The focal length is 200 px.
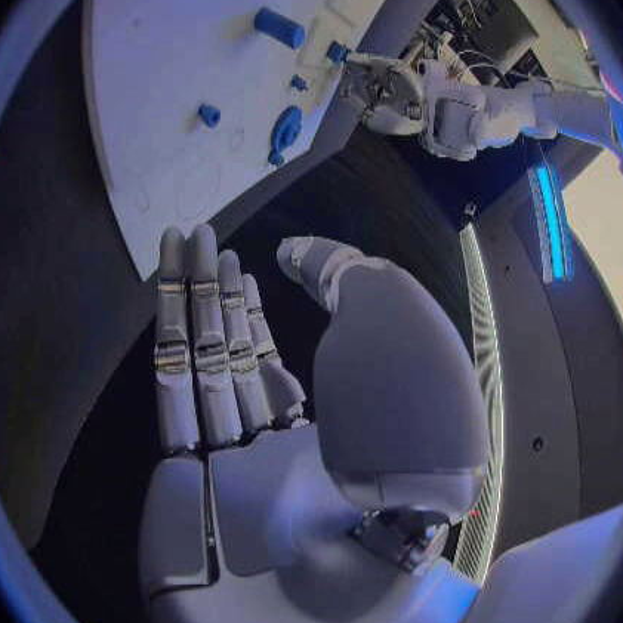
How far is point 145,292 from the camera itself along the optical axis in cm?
19.5

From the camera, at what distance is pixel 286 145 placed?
10.20 inches

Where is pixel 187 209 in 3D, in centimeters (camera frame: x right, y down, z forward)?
(-13.3, -8.7, 17.9)

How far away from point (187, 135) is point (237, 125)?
65 millimetres

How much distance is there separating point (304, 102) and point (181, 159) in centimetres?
21.2

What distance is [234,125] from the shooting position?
6.31 inches

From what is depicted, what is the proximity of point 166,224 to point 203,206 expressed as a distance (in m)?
0.055

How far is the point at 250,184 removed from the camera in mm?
280

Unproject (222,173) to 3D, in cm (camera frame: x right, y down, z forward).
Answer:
(-10.3, -12.8, 19.8)

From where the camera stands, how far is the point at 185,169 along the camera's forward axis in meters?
0.142

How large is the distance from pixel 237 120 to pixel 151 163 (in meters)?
0.096

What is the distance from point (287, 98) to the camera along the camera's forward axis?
0.201 meters

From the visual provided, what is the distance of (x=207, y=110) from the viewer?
106mm

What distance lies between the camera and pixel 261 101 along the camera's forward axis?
0.546 feet

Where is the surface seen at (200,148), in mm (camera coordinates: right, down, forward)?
(-101, -118, 142)

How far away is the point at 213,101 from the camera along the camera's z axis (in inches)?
4.64

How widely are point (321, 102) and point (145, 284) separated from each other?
36.8 centimetres
